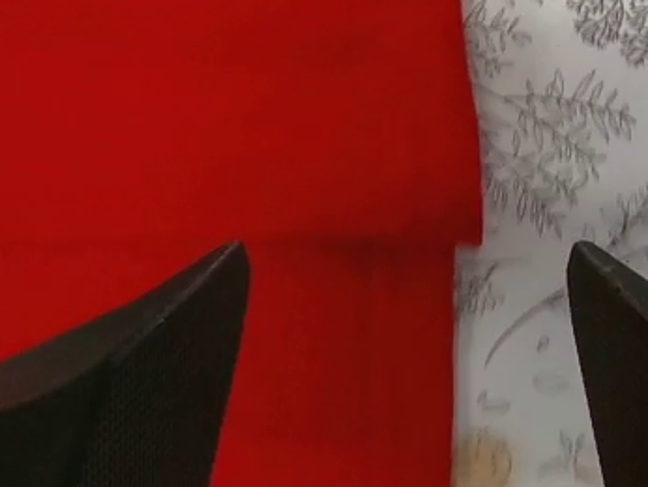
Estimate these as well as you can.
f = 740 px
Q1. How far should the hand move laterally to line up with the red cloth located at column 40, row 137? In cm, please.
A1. 10.2 cm to the left

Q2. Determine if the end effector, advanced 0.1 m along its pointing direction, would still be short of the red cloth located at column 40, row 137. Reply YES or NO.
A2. NO

